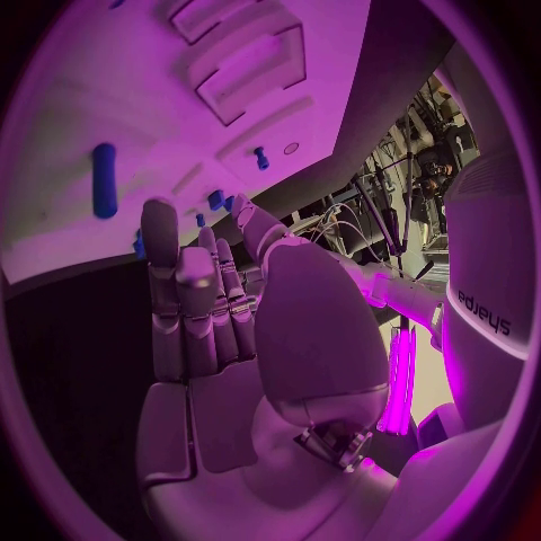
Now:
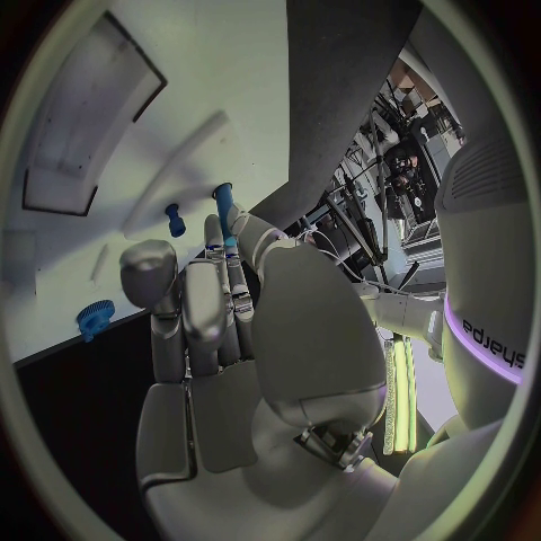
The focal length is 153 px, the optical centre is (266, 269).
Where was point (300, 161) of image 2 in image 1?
[343, 141]
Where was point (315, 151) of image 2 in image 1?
[355, 135]
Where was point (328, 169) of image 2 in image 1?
[362, 153]
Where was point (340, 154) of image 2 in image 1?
[375, 143]
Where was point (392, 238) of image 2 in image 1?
[414, 239]
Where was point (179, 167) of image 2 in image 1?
[274, 121]
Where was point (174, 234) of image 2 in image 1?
[259, 167]
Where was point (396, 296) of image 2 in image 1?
[408, 282]
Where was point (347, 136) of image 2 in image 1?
[384, 127]
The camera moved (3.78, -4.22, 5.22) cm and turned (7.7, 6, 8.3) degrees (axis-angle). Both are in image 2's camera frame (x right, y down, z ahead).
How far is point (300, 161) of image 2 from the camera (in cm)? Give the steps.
In image 1: (343, 141)
Lens distortion: too large to triangulate
Depth by eye: about 20.2 cm
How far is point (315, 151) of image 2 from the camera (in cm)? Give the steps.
In image 1: (355, 135)
Lens distortion: too large to triangulate
Depth by eye: about 19.7 cm
